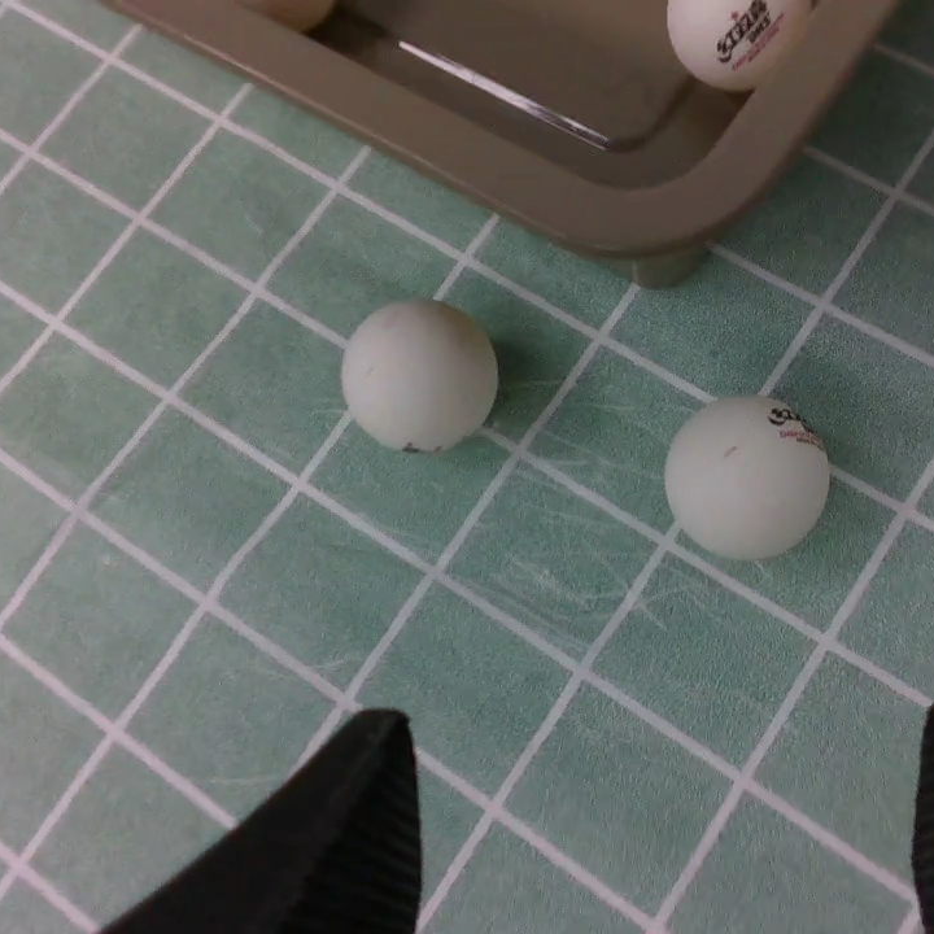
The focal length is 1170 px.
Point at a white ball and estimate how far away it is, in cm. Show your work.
Pixel: (746, 471)
Opposite edges: (692, 418), (800, 539)
Apparent size = sqrt((800 - 692)^2 + (539 - 418)^2) = 162 px
Actual size: about 3.5 cm
Distance = focal length * actual size / apparent size = 1170 * 3.5 / 162 = 25.3 cm
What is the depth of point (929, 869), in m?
0.113
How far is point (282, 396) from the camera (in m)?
0.303
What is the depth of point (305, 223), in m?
0.314
